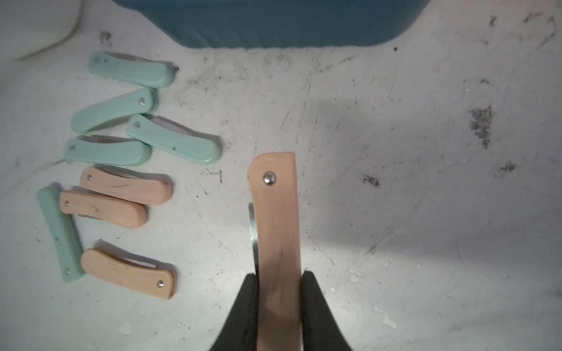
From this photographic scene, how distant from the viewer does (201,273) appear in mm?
176

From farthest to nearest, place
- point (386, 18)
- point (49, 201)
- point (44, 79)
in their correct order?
point (44, 79) → point (49, 201) → point (386, 18)

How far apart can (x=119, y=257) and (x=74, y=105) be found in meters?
0.17

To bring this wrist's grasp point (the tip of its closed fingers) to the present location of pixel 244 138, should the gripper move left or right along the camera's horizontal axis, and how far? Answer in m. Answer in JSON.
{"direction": "left", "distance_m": 0.030}

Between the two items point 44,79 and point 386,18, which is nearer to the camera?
point 386,18

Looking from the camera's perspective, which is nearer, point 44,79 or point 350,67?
point 350,67

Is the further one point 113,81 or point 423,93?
point 113,81

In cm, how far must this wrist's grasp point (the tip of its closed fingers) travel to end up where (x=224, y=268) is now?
9.4

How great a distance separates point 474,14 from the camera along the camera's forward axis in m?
0.15

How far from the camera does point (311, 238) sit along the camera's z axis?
6.28 inches

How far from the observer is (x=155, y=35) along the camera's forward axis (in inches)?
7.94

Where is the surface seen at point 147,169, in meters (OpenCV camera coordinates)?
(-0.128, -0.003, 0.194)

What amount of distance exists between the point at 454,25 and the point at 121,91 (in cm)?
30.4

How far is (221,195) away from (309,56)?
137 millimetres

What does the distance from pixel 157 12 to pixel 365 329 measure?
0.26m

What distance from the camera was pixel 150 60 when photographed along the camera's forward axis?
0.20 m

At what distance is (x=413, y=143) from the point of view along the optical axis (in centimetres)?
15.0

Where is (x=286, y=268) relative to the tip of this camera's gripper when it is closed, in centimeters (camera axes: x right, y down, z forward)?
(0.3, -1.2, -0.9)

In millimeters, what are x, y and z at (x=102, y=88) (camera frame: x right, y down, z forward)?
(-188, -84, 211)

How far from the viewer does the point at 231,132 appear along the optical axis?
179 millimetres

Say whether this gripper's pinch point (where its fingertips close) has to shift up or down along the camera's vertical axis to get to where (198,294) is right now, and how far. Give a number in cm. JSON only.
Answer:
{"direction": "down", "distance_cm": 5.0}

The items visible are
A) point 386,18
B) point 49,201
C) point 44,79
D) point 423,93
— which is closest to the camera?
point 386,18

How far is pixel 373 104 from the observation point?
6.19 inches

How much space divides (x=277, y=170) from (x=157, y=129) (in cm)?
15.3

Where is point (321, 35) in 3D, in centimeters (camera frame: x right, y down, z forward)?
(3.4, -9.8, 15.1)

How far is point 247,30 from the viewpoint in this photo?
15.2cm

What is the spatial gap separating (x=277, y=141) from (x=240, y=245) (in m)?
0.09
